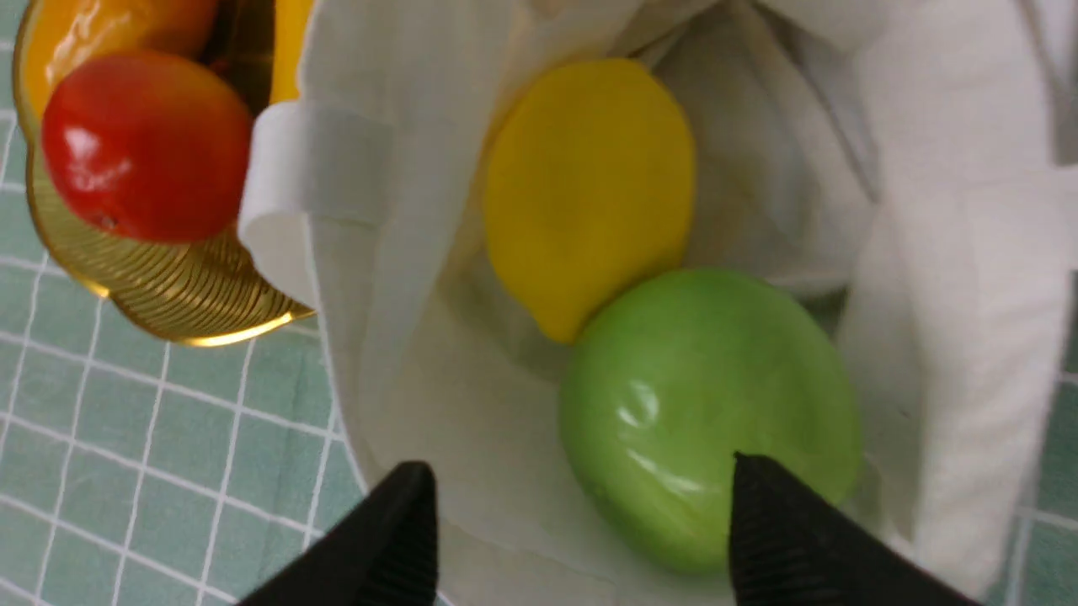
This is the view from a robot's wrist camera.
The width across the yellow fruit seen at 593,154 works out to 6.8 centimetres.
